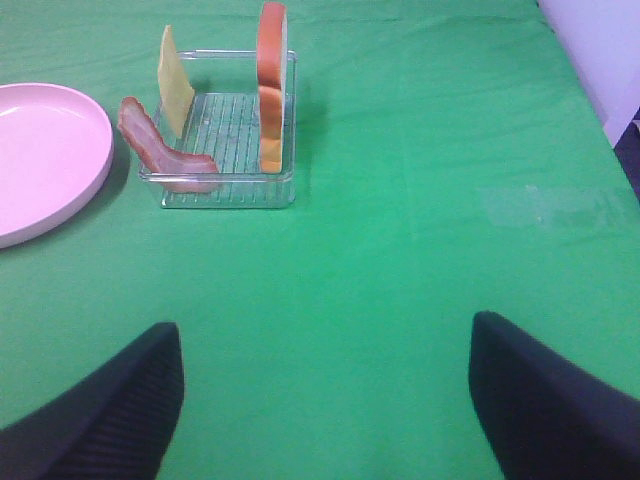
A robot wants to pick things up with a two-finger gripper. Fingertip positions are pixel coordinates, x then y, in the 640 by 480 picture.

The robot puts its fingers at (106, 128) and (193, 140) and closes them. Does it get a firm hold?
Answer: Yes

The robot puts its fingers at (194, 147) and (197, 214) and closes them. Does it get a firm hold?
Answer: Yes

